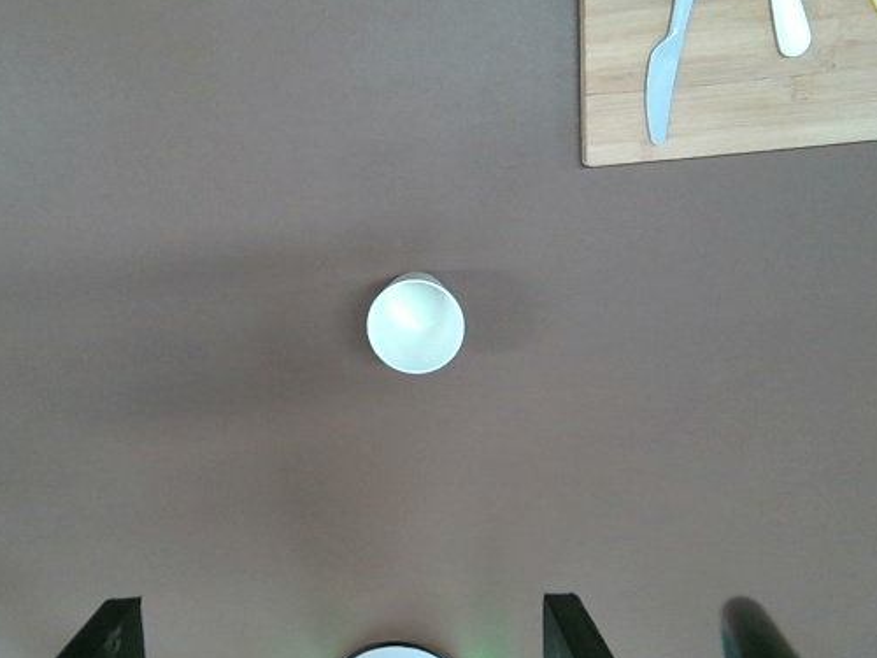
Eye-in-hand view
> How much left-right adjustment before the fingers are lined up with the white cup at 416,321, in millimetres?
Roughly 39mm right.
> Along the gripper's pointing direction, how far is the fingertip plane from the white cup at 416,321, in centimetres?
Around 41.8cm to go.
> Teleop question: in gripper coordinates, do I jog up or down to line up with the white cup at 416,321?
Move the gripper up.
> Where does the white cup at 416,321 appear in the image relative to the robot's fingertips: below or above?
In the image, the white cup at 416,321 is above the robot's fingertips.
